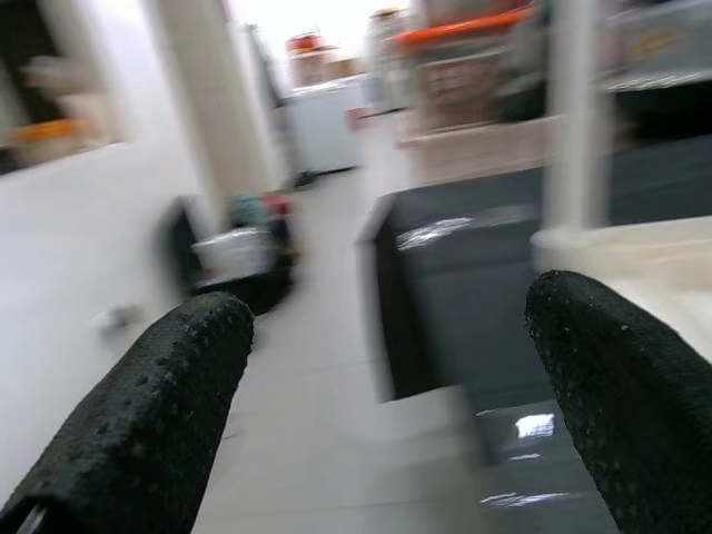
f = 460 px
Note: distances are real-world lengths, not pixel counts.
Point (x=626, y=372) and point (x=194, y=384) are 7 centimetres apart.
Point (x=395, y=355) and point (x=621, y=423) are 88 centimetres apart.
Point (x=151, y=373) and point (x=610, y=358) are 7 centimetres apart.
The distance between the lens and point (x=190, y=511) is 7 centimetres.
